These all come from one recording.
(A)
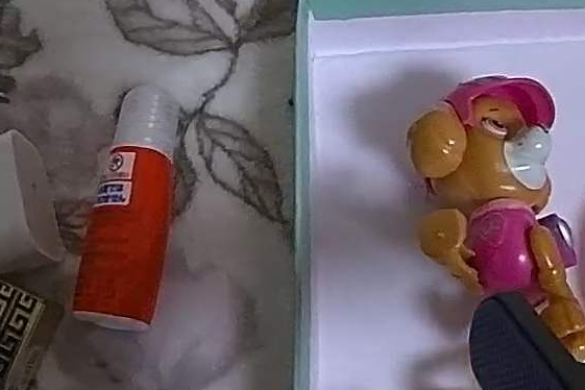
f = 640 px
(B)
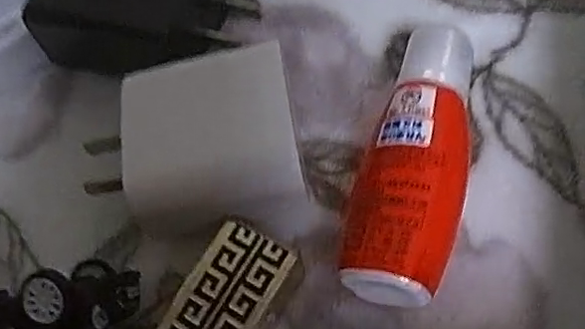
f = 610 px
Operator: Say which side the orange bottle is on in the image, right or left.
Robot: Right
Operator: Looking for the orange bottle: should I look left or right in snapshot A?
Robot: Left
